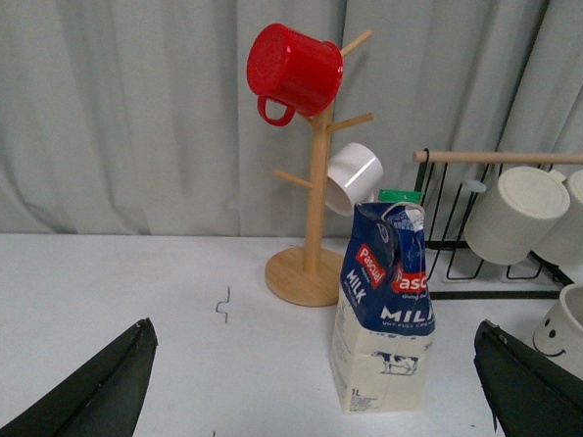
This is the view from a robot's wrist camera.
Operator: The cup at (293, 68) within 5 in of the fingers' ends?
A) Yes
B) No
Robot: B
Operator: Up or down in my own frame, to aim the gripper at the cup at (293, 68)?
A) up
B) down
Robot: A
